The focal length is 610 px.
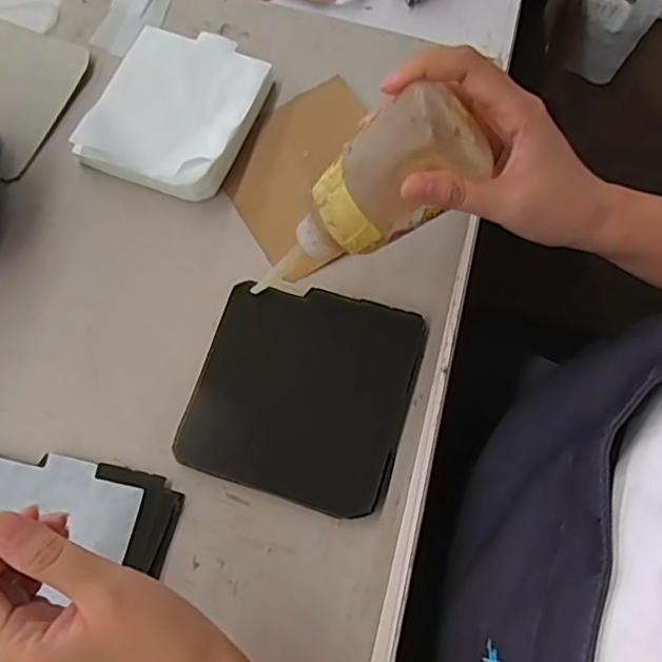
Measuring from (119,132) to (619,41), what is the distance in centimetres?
46.5

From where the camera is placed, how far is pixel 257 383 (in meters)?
0.40

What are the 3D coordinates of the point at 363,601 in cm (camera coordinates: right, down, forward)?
(1.9, 16.2, 36.5)

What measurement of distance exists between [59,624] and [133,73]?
37.5 centimetres

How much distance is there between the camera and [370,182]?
0.32m

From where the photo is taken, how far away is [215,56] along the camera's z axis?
1.531 ft

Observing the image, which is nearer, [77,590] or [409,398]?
[77,590]

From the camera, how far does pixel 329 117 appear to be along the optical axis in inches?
18.54

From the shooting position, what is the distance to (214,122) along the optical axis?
1.469ft

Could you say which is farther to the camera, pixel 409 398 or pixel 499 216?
pixel 409 398

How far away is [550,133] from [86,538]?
354 mm

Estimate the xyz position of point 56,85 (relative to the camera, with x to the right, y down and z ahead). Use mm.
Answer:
(-211, -188, 469)

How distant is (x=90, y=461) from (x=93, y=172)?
0.21 meters

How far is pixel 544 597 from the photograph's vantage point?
271mm

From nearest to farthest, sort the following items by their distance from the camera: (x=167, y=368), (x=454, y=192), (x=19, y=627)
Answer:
(x=19, y=627), (x=454, y=192), (x=167, y=368)

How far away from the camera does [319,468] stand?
38.8 centimetres

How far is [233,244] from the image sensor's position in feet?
1.45

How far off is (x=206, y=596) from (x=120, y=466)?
96mm

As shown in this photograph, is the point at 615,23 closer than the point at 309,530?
No

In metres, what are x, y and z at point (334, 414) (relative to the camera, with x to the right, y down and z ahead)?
(0.002, 0.055, 0.400)

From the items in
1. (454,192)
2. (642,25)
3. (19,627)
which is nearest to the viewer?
(19,627)

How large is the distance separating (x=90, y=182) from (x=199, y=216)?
86 millimetres

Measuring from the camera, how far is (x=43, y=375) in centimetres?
40.8
